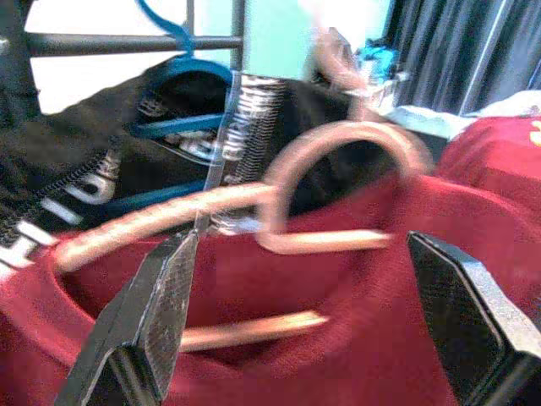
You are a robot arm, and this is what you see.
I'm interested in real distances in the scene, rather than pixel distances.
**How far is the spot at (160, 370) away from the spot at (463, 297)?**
7 centimeters

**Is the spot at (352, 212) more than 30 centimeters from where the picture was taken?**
No

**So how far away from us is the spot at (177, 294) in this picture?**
9 centimeters

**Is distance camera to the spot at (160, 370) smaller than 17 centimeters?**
Yes

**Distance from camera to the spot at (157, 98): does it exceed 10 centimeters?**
Yes

